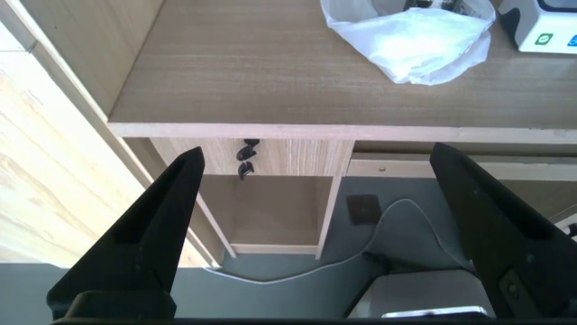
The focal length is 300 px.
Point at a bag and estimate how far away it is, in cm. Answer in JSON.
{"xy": [424, 43], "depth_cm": 34.4}
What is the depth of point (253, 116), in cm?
35.1
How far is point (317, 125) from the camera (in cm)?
34.5
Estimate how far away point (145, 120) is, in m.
0.345
